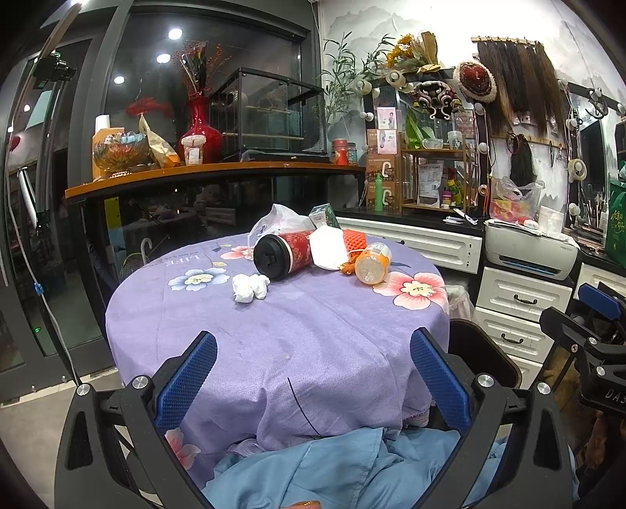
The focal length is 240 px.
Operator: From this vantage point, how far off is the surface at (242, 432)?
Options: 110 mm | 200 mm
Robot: 200 mm
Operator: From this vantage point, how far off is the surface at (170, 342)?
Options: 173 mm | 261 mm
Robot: 261 mm
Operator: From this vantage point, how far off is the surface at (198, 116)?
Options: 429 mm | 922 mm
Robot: 922 mm
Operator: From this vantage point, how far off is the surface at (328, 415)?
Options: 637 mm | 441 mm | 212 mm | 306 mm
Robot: 212 mm
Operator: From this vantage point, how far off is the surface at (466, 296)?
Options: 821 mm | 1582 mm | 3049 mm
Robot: 821 mm
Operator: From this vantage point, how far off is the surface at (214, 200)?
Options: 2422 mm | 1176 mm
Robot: 2422 mm
